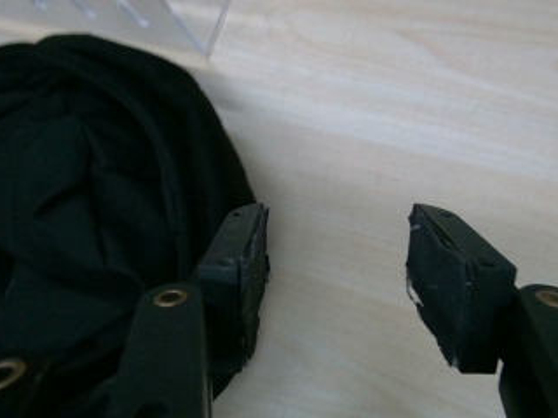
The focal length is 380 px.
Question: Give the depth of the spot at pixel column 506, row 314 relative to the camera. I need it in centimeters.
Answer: 6.7cm

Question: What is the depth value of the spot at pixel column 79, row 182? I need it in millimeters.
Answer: 173mm

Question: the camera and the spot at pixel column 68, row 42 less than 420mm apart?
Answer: Yes

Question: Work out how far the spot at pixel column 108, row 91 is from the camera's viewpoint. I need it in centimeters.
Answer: 17.8cm

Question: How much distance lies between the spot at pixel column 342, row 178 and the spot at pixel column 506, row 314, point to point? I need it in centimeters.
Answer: 14.8cm

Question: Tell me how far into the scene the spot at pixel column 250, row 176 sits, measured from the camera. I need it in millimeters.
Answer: 225mm

